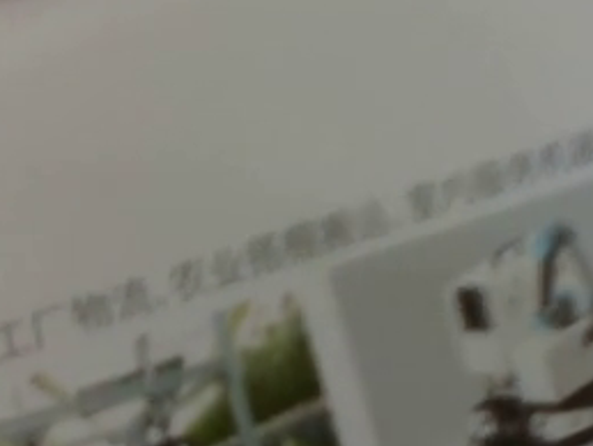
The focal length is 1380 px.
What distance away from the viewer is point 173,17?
0.380ft

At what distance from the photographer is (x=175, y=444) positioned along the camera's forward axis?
0.113 metres

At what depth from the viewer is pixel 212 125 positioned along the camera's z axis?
116 mm

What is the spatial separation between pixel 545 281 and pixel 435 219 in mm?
12

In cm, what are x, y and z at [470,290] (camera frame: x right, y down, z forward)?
(1.5, 0.6, 12.2)

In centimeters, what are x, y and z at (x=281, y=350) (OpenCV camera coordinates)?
(-0.1, 1.1, 11.6)

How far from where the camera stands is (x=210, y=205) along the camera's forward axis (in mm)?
115

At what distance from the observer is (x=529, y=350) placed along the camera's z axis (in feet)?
0.405

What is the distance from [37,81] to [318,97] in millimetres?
23

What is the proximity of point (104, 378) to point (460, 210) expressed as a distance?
0.113 ft

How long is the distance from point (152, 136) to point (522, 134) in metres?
0.033

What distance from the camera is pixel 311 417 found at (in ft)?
0.383

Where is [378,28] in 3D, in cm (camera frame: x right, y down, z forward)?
(0.7, -1.7, 12.0)

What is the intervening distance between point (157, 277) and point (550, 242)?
0.036 metres

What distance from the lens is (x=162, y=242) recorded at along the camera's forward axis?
114 millimetres

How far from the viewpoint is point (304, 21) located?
0.389 ft

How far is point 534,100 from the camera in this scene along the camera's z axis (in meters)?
0.124
